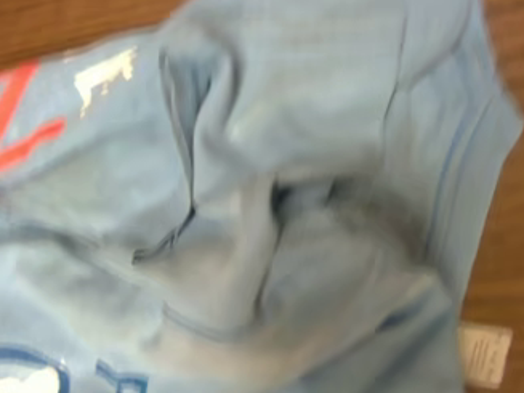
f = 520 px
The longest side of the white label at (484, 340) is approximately 29 millimeters.
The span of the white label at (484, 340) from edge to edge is 20 millimeters.
